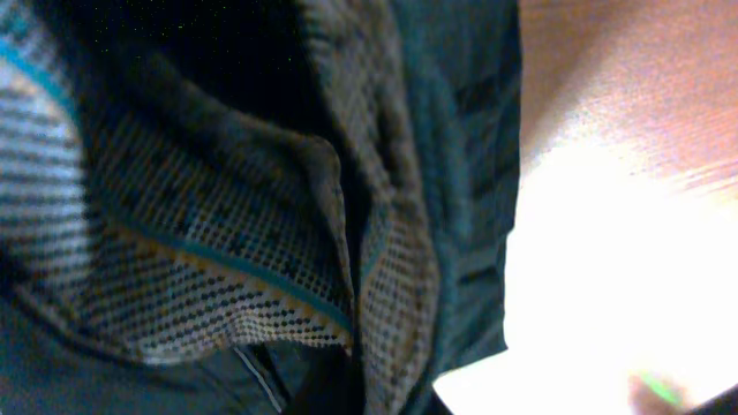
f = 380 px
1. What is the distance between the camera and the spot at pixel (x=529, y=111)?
Somewhere near 22.8 centimeters.
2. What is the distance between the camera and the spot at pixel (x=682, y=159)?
Somewhere near 28.4 centimeters.
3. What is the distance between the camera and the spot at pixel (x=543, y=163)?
Somewhere near 24.6 centimeters.
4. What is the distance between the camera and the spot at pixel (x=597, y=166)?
Somewhere near 26.1 centimeters.
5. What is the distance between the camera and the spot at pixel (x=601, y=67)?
Somewhere near 23.3 centimeters.
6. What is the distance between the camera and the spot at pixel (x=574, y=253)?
Somewhere near 28.3 centimeters.
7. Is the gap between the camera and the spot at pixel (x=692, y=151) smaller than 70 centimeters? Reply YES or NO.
YES
